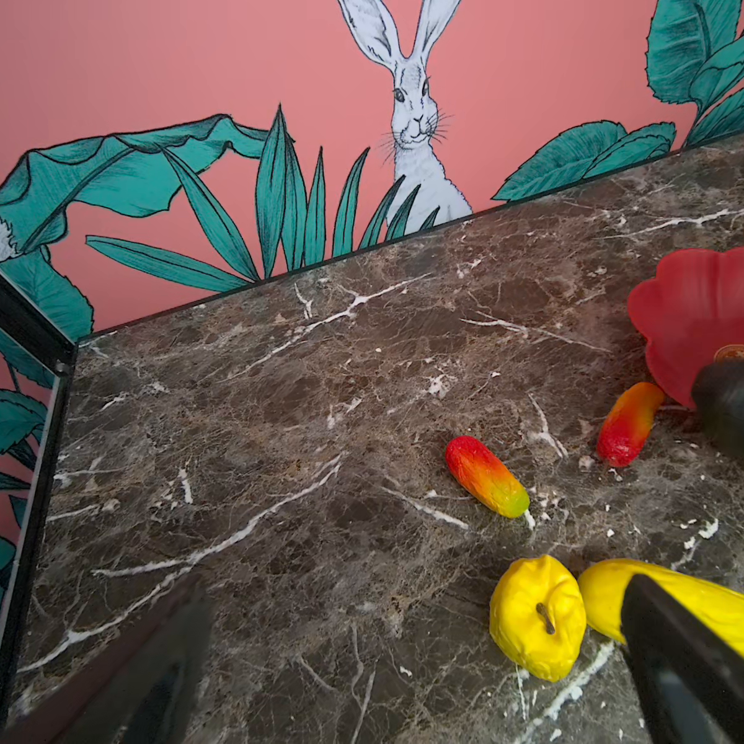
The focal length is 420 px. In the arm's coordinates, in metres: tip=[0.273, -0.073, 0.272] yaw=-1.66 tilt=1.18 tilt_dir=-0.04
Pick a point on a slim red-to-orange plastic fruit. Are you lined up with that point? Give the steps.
Slim red-to-orange plastic fruit: pixel (481, 473)
Going straight down, the gripper lands at: (449, 699)
Error right in the picture ≈ 0.037 m
Error up in the picture ≈ 0.138 m
Picture right, in the arm's axes = (cos(yaw), sin(yaw)) = (cos(-1.66), sin(-1.66)) = (-0.089, -0.996)
Picture up, in the arm's axes = (-sin(yaw), cos(yaw)) = (0.996, -0.089)
Move = error right × picture right + error up × picture up = 0.037 × (-0.089, -0.996) + 0.138 × (0.996, -0.089) = (0.134, -0.049) m
Goal = tip + move = (0.273, -0.073) + (0.134, -0.049) = (0.407, -0.122) m
Length of the move = √(0.134² + (-0.049)²) = 0.143 m
Lined up (within 0.02 m)? 0.143 ≥ 0.02, so no
